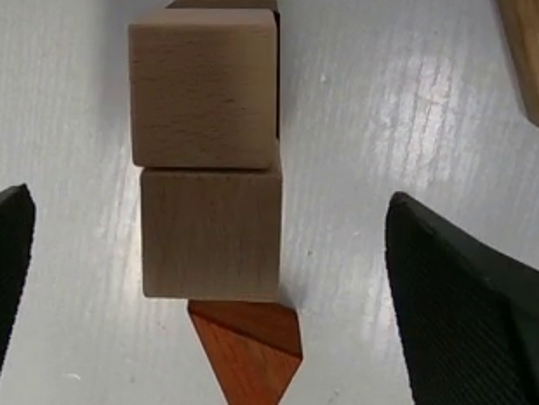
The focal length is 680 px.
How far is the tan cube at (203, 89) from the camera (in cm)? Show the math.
Physical span ≈ 2.6 cm
Edges: (131, 89), (277, 89)
Span in pixels = 277 - 131 = 146 px
Depth = focal length * physical span / span in pixels = 680 * 2.6 / 146 = 12.1 cm
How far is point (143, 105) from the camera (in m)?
0.12
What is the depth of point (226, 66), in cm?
12.2
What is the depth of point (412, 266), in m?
0.12
